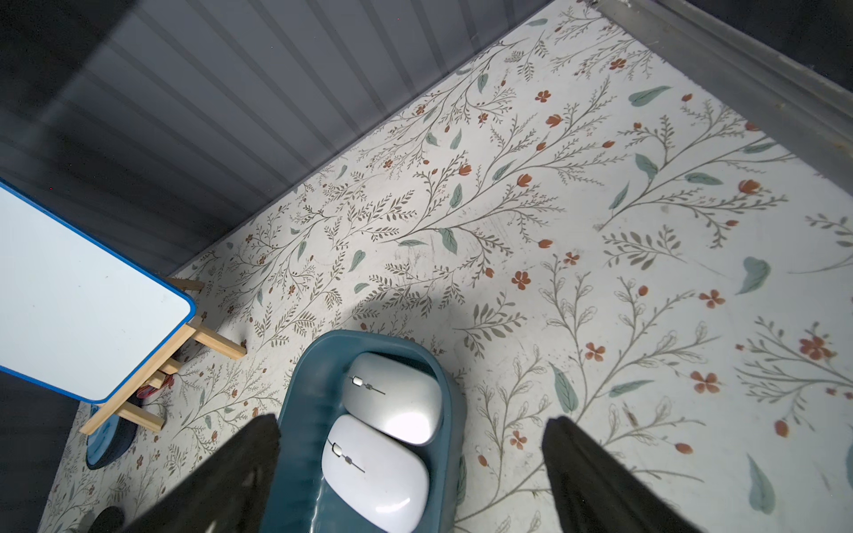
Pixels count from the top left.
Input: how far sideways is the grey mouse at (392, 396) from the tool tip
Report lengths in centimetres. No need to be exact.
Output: 2 centimeters left
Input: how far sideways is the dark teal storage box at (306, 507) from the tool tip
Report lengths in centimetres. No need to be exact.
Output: 10 centimeters left
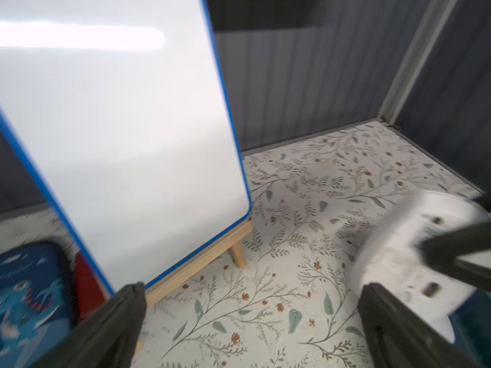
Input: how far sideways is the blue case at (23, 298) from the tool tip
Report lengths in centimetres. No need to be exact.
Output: 31 centimeters left
